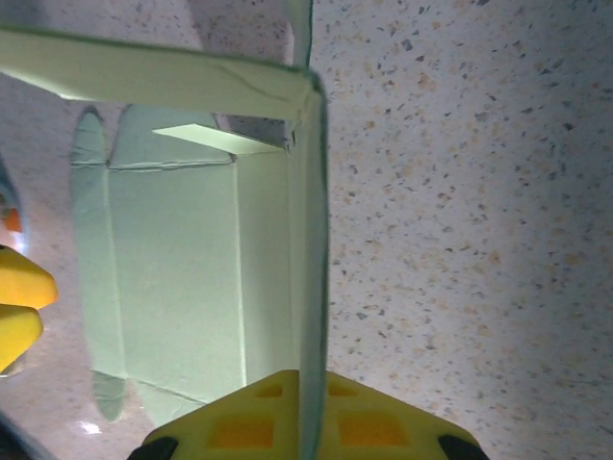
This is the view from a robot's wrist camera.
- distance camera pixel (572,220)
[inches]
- I'd estimate 5.5 inches.
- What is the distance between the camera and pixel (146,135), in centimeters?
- 23.2 centimeters.
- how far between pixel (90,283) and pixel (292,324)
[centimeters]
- approx 16.8 centimeters
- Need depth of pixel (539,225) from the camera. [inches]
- It's roughly 5.7 inches from the lens.
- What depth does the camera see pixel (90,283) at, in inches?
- About 11.0 inches.
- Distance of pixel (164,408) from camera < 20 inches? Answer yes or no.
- yes
